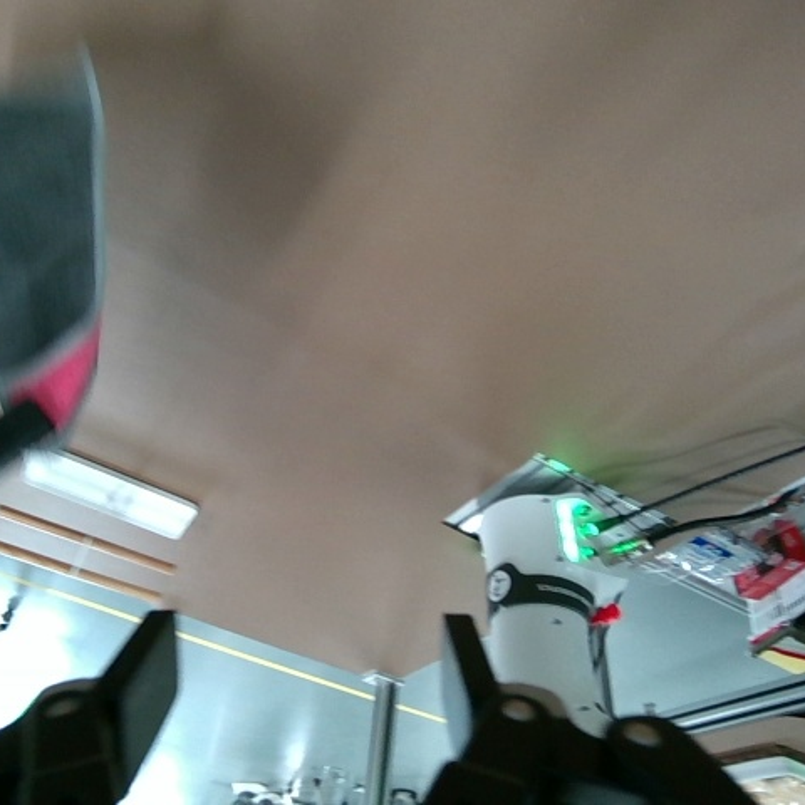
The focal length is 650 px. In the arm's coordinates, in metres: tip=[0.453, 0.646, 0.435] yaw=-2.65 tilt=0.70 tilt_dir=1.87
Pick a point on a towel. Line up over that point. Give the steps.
Towel: pixel (0, 233)
Going straight down, the gripper lands at: (427, 55)
Gap right in the picture ≈ -0.238 m
Gap up in the picture ≈ -0.045 m
Picture right, in the arm's axes = (cos(yaw), sin(yaw)) = (cos(-2.65), sin(-2.65)) = (-0.882, -0.472)
Picture up, in the arm's axes = (-sin(yaw), cos(yaw)) = (0.472, -0.882)
Move = gap right × picture right + gap up × picture up = -0.238 × (-0.882, -0.472) + (-0.045) × (0.472, -0.882) = (0.189, 0.152) m
Goal = tip + move = (0.453, 0.646) + (0.189, 0.152) = (0.642, 0.798) m
Length of the move = √(0.189² + 0.152²) = 0.243 m
Lined up to begin with (within 0.02 m)? 0.243 ≥ 0.02, so no
